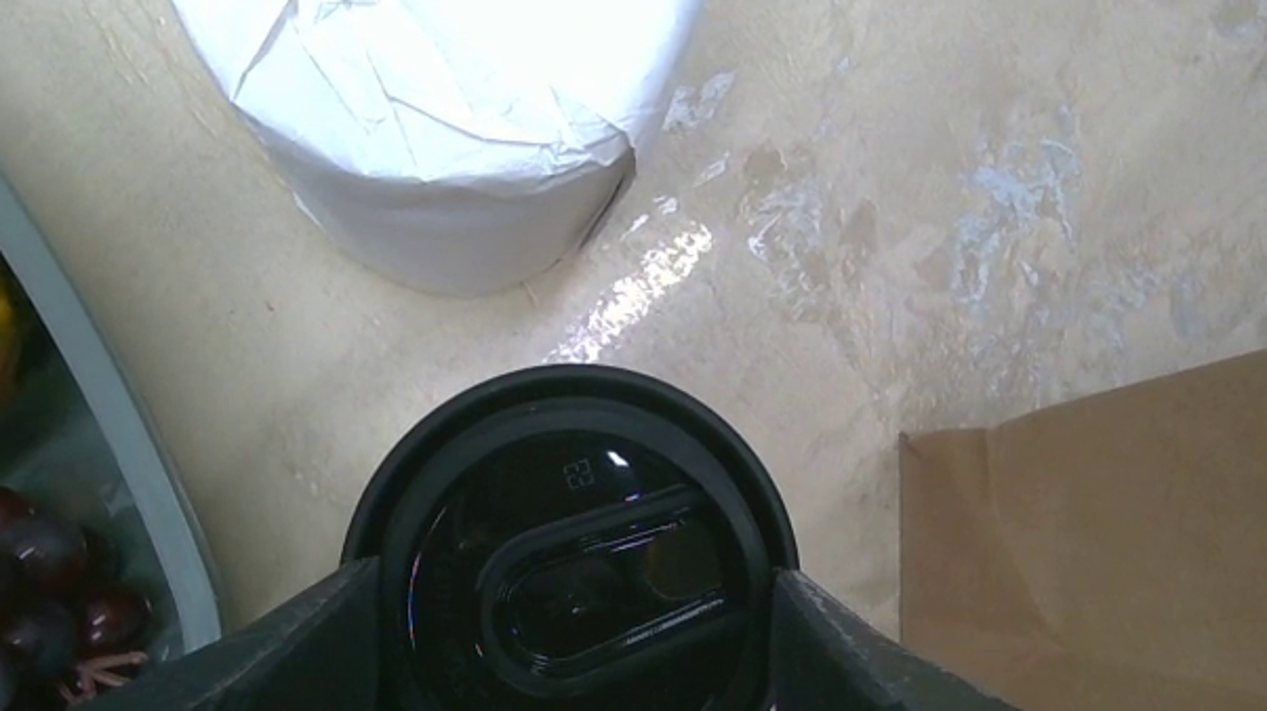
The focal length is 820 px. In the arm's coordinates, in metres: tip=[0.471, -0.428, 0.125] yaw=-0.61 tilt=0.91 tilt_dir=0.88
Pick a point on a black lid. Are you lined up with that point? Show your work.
Black lid: pixel (579, 537)
Spot straight below the gripper: (574, 583)
Error right in the picture ≈ 0.000 m
Error up in the picture ≈ 0.009 m
Picture right, in the arm's axes = (cos(yaw), sin(yaw)) = (cos(-0.61), sin(-0.61)) = (0.820, -0.573)
Picture up, in the arm's axes = (-sin(yaw), cos(yaw)) = (0.573, 0.820)
Move = error right · picture right + error up · picture up = 0.000 · (0.820, -0.573) + 0.009 · (0.573, 0.820) = (0.005, 0.007) m
Target = tip + move = (0.471, -0.428) + (0.005, 0.007) = (0.476, -0.421) m
Distance to move = √(0.005² + 0.007²) = 0.009 m
Lined up (within 0.02 m)? 0.009 < 0.02, so yes
